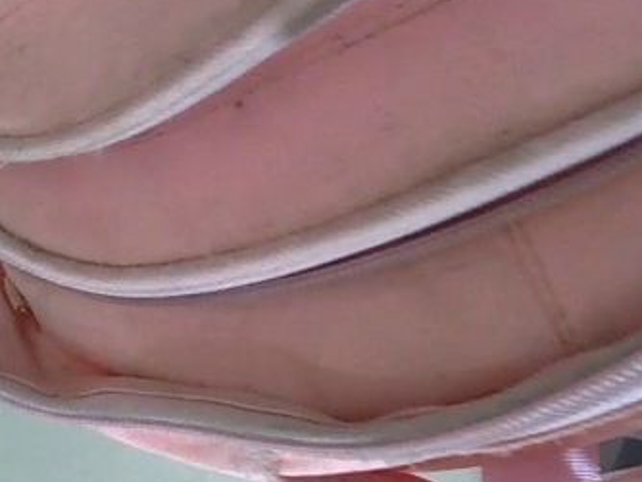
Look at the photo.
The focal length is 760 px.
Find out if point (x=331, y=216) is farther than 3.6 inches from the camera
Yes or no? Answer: yes
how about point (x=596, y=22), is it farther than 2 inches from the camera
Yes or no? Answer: yes
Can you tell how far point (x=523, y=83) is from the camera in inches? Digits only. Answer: 4.7
